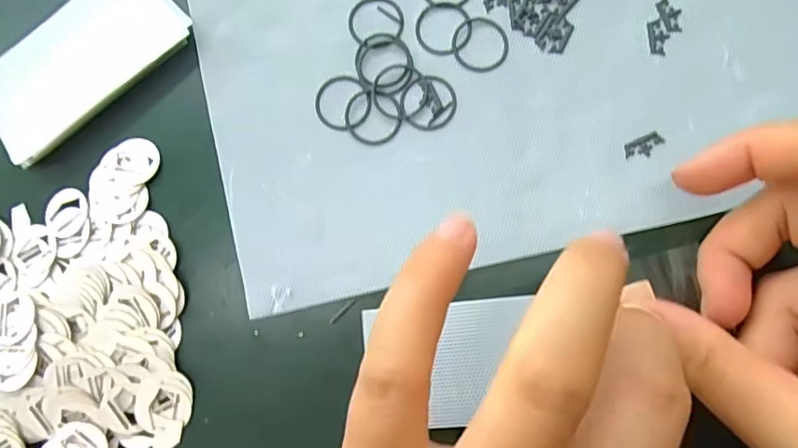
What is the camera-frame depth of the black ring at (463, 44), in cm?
19.8
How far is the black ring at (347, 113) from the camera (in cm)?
19.5
